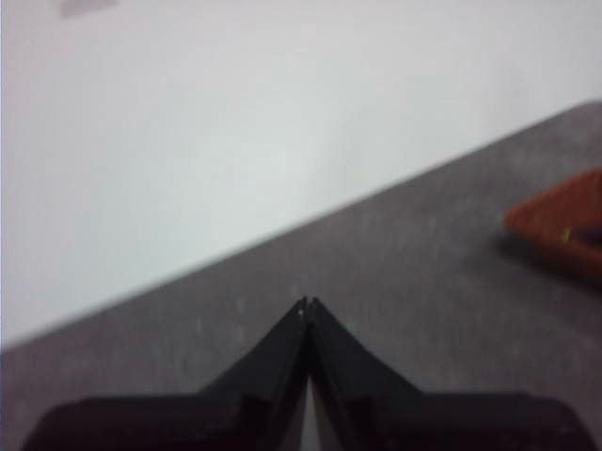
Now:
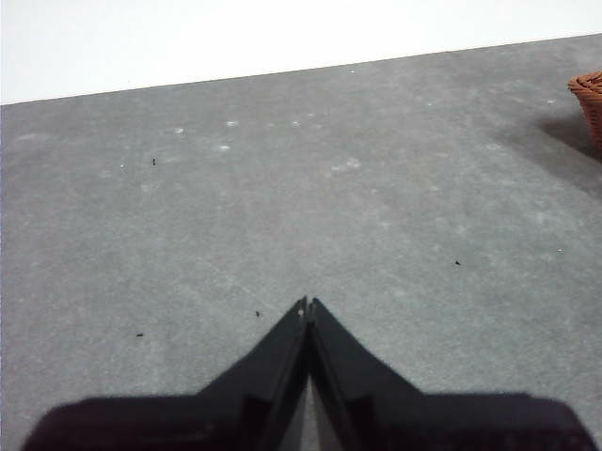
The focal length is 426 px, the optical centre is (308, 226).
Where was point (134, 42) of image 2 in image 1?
[141, 253]
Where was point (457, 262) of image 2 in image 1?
hidden
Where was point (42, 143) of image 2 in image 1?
[82, 373]
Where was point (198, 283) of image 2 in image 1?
out of view
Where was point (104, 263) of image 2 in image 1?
out of view
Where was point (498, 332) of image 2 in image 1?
out of view
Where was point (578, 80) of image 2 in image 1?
[510, 215]
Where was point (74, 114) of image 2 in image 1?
[102, 332]
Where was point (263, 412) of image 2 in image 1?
on the gripper
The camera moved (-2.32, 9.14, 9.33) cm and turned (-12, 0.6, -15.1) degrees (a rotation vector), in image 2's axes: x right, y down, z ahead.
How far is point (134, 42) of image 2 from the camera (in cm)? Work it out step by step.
Match in image 1: (141, 253)
Lens distortion: small
Corrected for the turn = (141, 253) rotated by (12, -0.6, 15.1) degrees = (143, 118)
Disparity in y = 118 - 42 = 76 px
Pixels from centre = 118 - 226 = -108 px
Depth = (focal length × move down - pixels from centre × move ahead) / disparity = (426 × 9.14 - (-108) × 9.33) / 76 = (3893.64 - (-1007.64)) / 76 = 4901.28 / 76 = 64.5 cm
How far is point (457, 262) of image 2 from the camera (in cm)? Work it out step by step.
Match in image 1: hidden, so can't triangulate
Depth by eye ≈ 31.0 cm
